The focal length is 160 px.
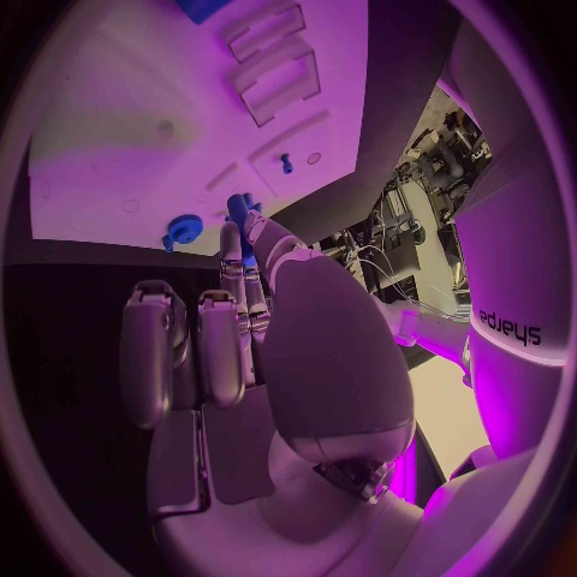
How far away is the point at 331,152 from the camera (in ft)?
0.690

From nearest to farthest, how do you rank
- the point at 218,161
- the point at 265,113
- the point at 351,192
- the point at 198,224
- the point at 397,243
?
the point at 265,113
the point at 218,161
the point at 198,224
the point at 351,192
the point at 397,243

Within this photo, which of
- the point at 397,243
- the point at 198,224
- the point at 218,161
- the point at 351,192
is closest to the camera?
the point at 218,161

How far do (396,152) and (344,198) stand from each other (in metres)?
0.174

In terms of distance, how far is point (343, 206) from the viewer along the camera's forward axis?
445 millimetres

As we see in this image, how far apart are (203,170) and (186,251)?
208 mm

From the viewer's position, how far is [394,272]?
51.65 inches

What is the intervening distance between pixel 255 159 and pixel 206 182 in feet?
0.225

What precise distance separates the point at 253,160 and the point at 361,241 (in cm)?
77.7

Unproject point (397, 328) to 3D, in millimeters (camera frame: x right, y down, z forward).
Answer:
(354, 102, 431)

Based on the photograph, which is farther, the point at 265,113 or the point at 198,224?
the point at 198,224

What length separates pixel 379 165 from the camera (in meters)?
0.286

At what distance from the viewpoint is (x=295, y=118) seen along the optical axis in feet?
0.470

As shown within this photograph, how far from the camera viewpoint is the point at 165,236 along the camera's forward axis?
0.232m

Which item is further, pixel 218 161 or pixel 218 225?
pixel 218 225

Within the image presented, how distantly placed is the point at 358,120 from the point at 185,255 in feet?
1.320

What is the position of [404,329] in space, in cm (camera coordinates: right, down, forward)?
(37.9, 10.5, 42.4)

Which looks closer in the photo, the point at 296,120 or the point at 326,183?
the point at 296,120

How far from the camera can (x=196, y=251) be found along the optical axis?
34.5cm

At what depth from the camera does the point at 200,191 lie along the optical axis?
19.0cm

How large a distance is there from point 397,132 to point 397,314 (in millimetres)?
399

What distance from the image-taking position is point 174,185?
15.8 centimetres

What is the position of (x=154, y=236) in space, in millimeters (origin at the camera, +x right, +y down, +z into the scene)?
(-217, -70, 215)
